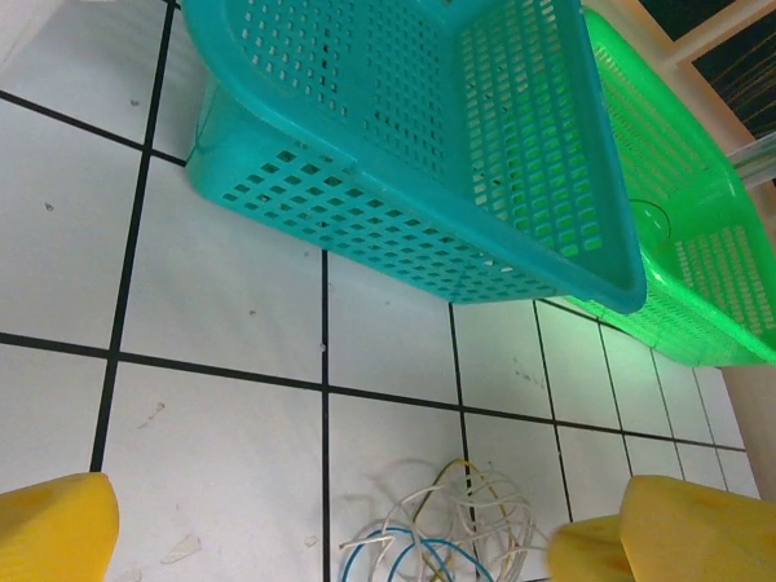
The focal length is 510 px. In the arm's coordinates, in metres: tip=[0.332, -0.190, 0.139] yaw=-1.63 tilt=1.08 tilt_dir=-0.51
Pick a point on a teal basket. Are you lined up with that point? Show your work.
Teal basket: at (427, 139)
Spot straight below the gripper: (139, 528)
Offset right in the picture ≈ 0.153 m
Offset up in the picture ≈ 0.272 m
Picture right, in the arm's axes = (cos(yaw), sin(yaw)) = (cos(-1.63), sin(-1.63)) = (-0.059, -0.998)
Picture up, in the arm's axes = (-sin(yaw), cos(yaw)) = (0.998, -0.059)
Move = offset right × picture right + offset up × picture up = 0.153 × (-0.059, -0.998) + 0.272 × (0.998, -0.059) = (0.262, -0.169) m
Target = tip + move = (0.332, -0.190) + (0.262, -0.169) = (0.594, -0.359) m
Distance to move = √(0.262² + (-0.169)²) = 0.312 m
Lined up (within 0.02 m)? 0.312 ≥ 0.02, so no
